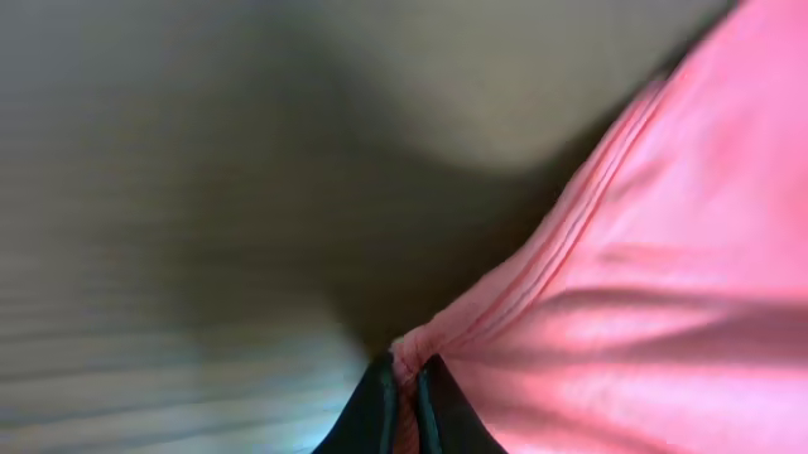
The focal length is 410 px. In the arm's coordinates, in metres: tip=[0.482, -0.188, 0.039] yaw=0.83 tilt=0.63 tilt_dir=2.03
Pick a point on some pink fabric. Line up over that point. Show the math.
Pink fabric: at (621, 346)
Spot straight below the gripper: (369, 342)
Error right in the image ≈ 0.105 m
Error up in the image ≈ -0.005 m
Image right, in the arm's axes = (cos(yaw), sin(yaw)) = (cos(0.83), sin(0.83)) = (0.675, 0.738)
Image up, in the arm's axes = (-sin(yaw), cos(yaw)) = (-0.738, 0.675)
Move = error right · image right + error up · image up = 0.105 · (0.675, 0.738) + (-0.005) · (-0.738, 0.675) = (0.075, 0.074) m
New position = tip + move = (0.482, -0.188) + (0.075, 0.074) = (0.557, -0.114) m
Distance to move = √(0.075² + 0.074²) = 0.105 m
Lined up before the move (within 0.02 m)? 0.105 ≥ 0.02, so no
